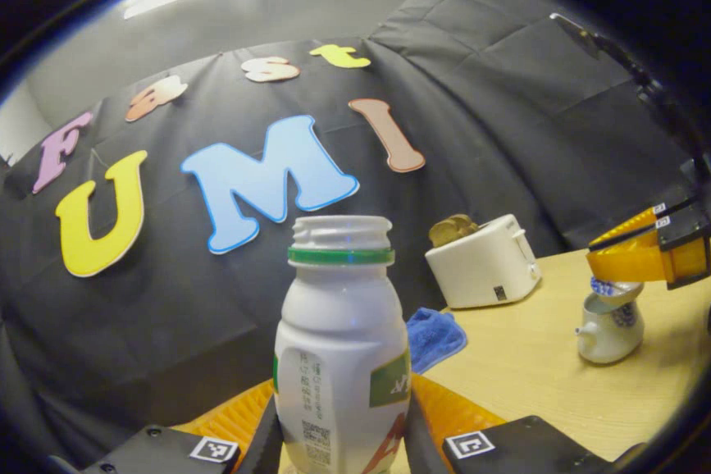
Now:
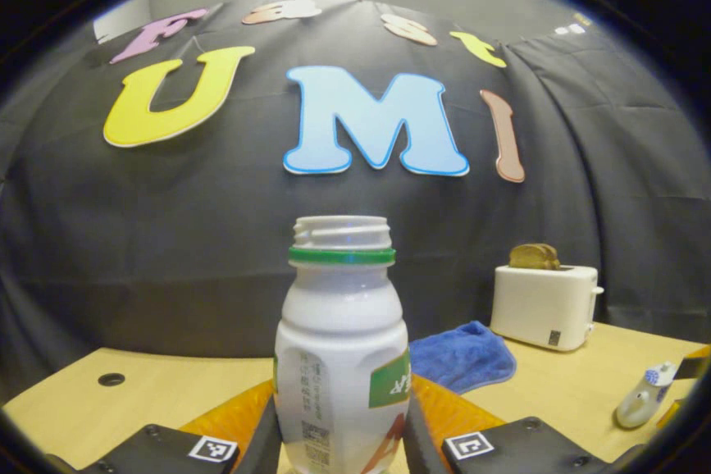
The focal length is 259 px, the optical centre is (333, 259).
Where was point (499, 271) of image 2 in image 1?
[427, 255]
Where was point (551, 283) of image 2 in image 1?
[471, 246]
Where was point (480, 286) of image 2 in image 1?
[421, 274]
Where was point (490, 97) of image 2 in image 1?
[360, 103]
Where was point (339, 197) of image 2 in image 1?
[262, 257]
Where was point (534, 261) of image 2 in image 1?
[450, 234]
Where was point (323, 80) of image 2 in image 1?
[211, 162]
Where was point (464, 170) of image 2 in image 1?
[355, 187]
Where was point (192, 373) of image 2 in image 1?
hidden
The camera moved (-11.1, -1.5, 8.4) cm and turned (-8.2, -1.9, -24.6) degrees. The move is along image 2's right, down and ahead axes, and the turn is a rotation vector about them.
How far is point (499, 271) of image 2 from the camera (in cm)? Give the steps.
In image 1: (427, 255)
Lens distortion: too large to triangulate
Depth by eye ≈ 46.2 cm
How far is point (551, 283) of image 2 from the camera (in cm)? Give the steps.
In image 1: (471, 246)
Lens distortion: too large to triangulate
Depth by eye ≈ 33.5 cm
